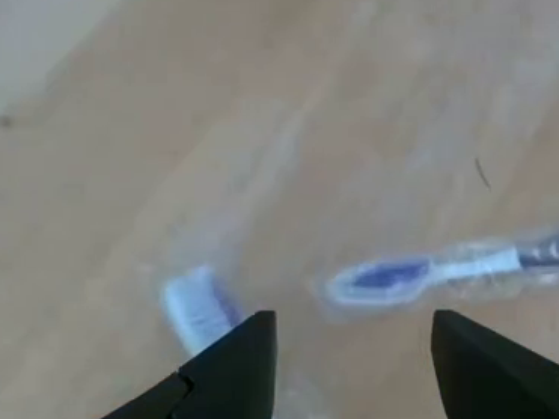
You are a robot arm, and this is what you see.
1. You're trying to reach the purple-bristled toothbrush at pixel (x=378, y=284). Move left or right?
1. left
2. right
2
